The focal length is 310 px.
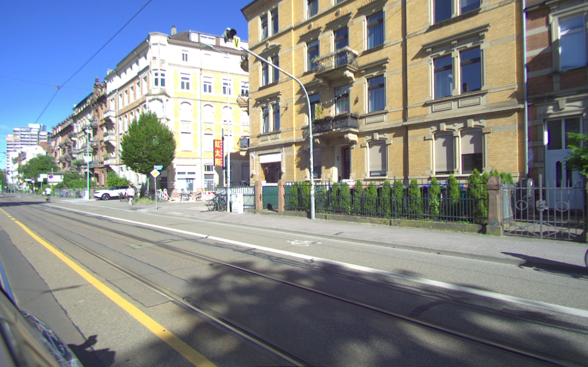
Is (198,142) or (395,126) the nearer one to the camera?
(395,126)

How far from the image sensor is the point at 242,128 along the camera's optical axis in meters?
42.8

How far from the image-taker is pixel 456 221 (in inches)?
369

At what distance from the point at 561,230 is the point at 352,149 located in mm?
10846

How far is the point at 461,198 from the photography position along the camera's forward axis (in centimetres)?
941

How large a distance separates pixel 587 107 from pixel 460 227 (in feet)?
25.4

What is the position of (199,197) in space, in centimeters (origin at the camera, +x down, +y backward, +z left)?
(175, -3651, 1079)

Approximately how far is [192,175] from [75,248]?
33544 mm

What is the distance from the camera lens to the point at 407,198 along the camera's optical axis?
1043cm

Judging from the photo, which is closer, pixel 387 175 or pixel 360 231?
pixel 360 231

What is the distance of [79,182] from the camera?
4787 centimetres

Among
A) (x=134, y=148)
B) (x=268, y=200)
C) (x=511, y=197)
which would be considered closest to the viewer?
(x=511, y=197)

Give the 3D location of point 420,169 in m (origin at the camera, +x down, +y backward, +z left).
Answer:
(-0.62, -15.46, -6.63)

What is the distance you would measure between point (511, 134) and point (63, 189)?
64010mm

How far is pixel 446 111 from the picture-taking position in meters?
14.6

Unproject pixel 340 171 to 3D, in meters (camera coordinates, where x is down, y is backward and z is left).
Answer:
(-0.69, -20.22, -3.36)

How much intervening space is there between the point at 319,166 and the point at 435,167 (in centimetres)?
751

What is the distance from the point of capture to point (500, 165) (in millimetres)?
13126

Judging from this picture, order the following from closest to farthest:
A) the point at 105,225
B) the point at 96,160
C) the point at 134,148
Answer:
the point at 105,225 < the point at 134,148 < the point at 96,160

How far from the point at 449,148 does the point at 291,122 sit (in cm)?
1070

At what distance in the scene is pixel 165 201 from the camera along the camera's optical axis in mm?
32595

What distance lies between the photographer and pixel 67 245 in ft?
27.3
